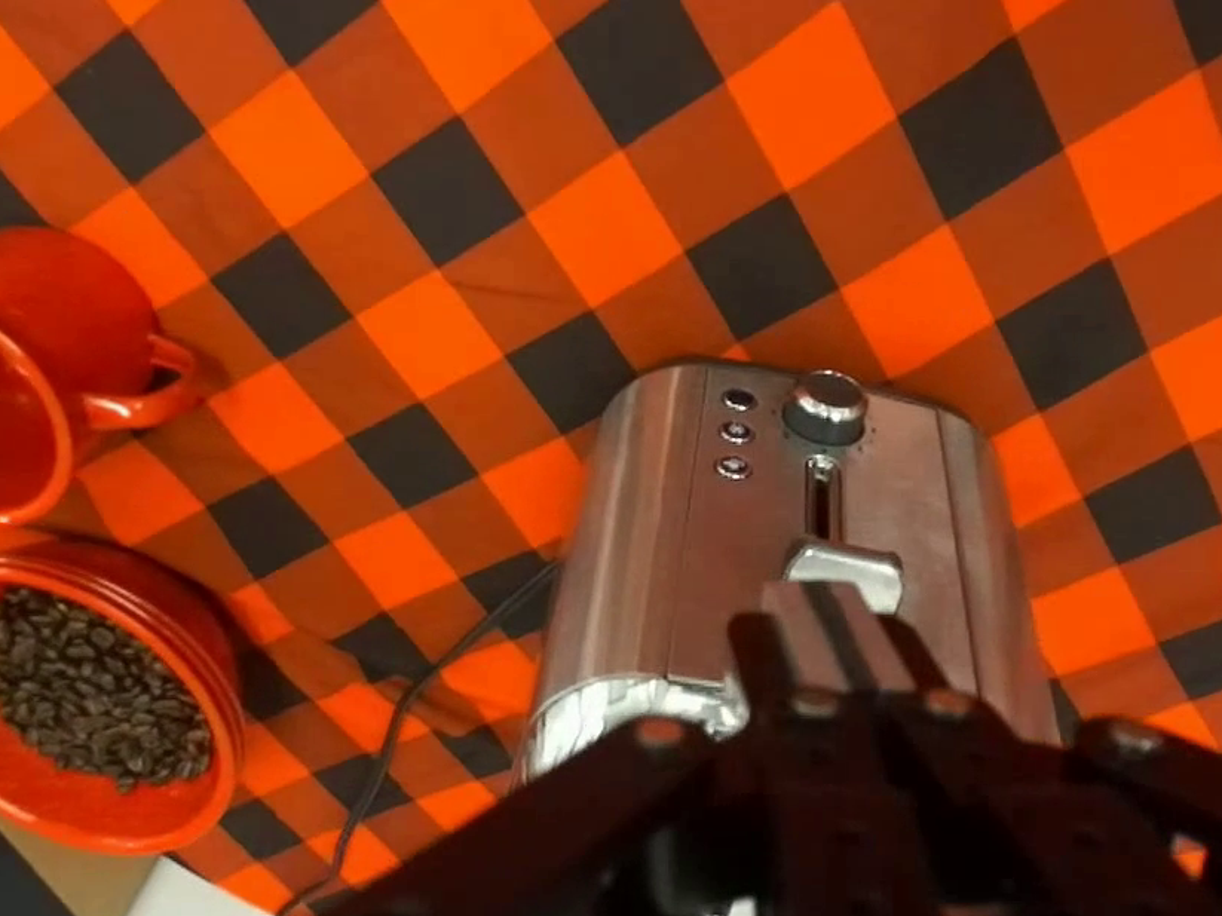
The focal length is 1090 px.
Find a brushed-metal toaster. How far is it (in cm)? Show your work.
Pixel: (769, 472)
Edges: (562, 574), (1013, 541)
Size in pixels = √((1013 - 562)² + (574 - 541)²) = 452 px
Real size ≈ 14.1 cm
Depth = focal length · real size / size in pixels = 1090 · 14.1 / 452 = 34.0 cm
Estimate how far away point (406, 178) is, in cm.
38.5
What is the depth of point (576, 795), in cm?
11.0
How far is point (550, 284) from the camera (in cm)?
39.9
